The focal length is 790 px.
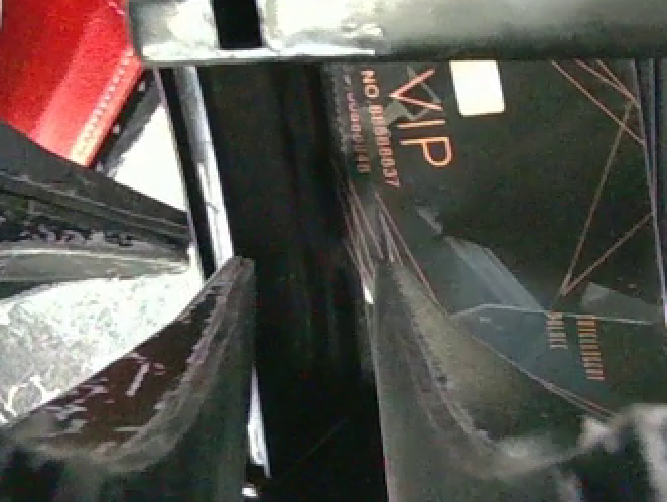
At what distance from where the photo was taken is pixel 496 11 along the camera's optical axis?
0.248ft

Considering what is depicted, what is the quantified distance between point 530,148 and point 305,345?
0.064 metres

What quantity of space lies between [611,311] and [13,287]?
0.125m

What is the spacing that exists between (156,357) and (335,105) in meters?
0.085

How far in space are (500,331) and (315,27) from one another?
0.105 m

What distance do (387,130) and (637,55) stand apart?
0.304ft

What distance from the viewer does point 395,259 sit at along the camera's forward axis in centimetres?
17.7

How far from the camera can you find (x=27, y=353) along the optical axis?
27.9cm

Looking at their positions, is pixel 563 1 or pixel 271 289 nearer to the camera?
pixel 563 1

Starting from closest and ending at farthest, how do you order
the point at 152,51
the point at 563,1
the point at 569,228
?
the point at 563,1 → the point at 152,51 → the point at 569,228

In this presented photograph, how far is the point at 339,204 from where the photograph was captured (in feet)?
0.581

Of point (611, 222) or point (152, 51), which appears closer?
point (152, 51)

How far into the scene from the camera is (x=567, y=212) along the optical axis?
0.153m

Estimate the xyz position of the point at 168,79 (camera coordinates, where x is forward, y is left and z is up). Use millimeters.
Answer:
(141, 30, 31)

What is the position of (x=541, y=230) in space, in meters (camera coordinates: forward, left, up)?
(0.157, -0.041, 0.004)

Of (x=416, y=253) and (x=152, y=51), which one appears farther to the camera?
(x=416, y=253)

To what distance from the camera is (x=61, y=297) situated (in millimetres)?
257

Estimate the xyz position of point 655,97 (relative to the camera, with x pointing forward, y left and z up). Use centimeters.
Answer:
(13.4, -5.6, 2.6)

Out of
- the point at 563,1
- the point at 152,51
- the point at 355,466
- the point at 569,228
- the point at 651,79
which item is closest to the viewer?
the point at 563,1

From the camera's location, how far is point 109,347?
10.10 inches

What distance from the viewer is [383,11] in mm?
81

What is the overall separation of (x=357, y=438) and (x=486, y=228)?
59 millimetres

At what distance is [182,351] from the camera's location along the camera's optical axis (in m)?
0.100
